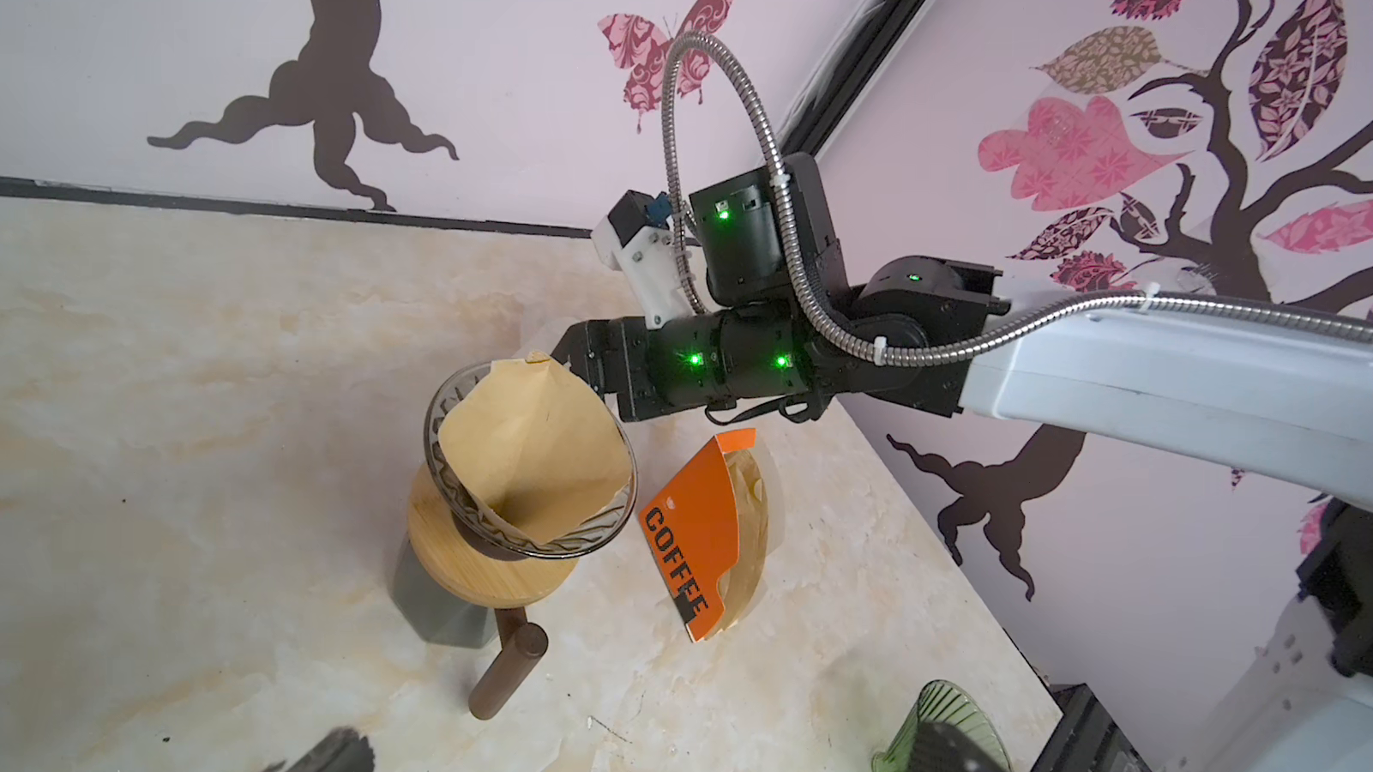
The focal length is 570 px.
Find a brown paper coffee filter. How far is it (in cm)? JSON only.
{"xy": [739, 584], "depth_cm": 44.8}
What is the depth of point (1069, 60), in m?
0.61
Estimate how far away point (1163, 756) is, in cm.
64.2
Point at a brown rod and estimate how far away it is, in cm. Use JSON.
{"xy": [521, 635], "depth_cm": 30.3}
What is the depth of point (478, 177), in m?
0.64
